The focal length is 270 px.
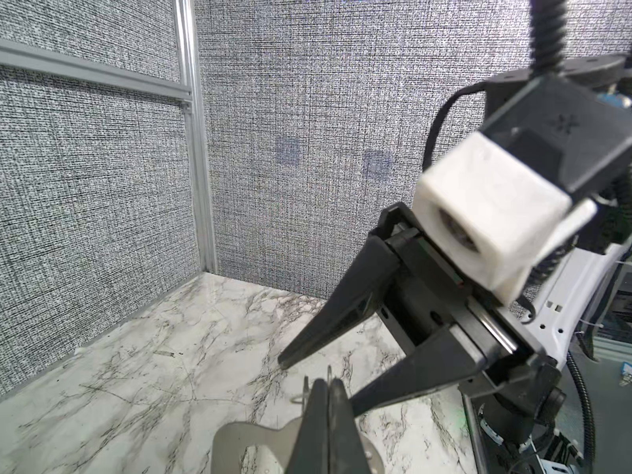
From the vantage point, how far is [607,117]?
0.061m

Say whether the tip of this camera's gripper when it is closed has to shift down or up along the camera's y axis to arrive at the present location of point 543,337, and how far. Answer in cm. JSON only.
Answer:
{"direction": "down", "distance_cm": 7.1}

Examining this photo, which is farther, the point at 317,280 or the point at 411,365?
the point at 317,280

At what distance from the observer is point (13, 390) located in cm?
44.8

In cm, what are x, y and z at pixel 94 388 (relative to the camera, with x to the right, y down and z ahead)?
(-36.8, 23.5, 44.6)

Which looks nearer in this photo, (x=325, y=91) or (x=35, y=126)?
(x=35, y=126)

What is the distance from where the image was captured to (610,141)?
5.9 cm

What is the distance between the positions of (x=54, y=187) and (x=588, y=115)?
2.250 ft

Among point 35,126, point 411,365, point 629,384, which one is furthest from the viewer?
point 629,384

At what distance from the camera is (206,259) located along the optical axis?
0.868m

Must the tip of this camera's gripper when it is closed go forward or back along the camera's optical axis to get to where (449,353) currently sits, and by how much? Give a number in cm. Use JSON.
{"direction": "forward", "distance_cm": 2.0}

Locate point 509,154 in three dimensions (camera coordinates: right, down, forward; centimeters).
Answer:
(5.0, -2.0, 6.7)

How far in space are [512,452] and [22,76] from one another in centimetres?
90.0

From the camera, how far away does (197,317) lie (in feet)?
2.044

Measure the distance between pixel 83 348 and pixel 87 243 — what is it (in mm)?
194

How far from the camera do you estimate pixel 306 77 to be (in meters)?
0.632

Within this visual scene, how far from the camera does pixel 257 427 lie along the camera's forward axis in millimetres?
386

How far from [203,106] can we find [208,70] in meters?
0.082

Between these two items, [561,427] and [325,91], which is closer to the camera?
[561,427]

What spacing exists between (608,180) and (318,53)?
0.667 m

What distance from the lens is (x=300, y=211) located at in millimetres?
736

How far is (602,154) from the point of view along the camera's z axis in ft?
0.194

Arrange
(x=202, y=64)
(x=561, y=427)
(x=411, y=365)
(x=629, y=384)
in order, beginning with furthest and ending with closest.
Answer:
(x=202, y=64) > (x=629, y=384) > (x=561, y=427) > (x=411, y=365)

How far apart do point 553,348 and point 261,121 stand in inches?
28.09

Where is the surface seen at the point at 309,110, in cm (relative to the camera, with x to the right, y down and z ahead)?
(-1.4, -28.7, 65.1)

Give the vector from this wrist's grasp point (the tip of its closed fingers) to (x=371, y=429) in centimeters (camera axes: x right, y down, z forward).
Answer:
(8.3, 22.6, 30.6)

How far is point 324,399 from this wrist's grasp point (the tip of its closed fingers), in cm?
1.4
